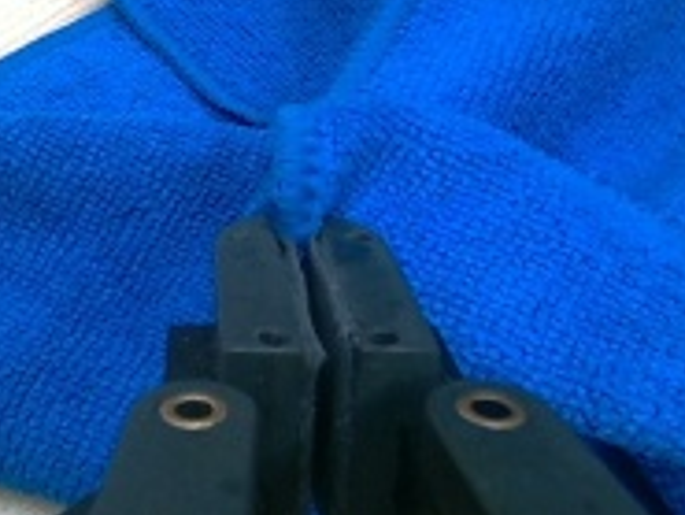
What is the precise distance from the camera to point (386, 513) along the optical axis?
7.9 cm

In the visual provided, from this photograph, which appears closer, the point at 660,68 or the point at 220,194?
the point at 220,194

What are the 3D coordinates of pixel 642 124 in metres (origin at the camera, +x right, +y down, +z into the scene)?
(0.058, -0.027, 0.169)

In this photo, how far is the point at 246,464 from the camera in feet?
0.21

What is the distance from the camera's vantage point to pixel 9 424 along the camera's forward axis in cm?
10.3

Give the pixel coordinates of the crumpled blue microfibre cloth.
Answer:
[535,164]

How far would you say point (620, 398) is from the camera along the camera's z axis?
10.0 centimetres

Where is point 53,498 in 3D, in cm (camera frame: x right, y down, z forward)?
(-4.0, 3.3, 10.7)

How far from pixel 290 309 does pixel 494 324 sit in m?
0.03

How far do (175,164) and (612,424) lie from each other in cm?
6.6

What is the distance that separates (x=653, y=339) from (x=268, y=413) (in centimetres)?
5.4

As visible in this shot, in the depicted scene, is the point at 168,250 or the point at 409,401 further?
the point at 168,250

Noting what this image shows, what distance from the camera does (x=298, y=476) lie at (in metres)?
0.08

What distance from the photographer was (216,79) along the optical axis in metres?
0.17

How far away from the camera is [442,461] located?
2.69 inches

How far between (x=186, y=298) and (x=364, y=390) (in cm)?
4.8

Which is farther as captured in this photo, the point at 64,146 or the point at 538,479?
the point at 64,146

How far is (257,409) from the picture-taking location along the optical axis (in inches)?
2.77
